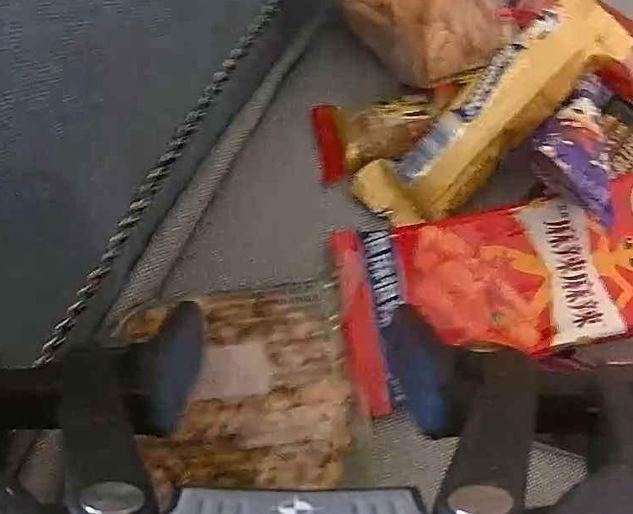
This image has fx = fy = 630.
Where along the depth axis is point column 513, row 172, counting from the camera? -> 23.1 cm.
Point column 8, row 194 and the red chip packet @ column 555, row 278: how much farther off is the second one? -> 7.1 cm.
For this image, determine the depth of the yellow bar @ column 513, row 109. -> 21.6 cm.
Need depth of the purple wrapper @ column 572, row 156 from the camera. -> 20.3 cm.
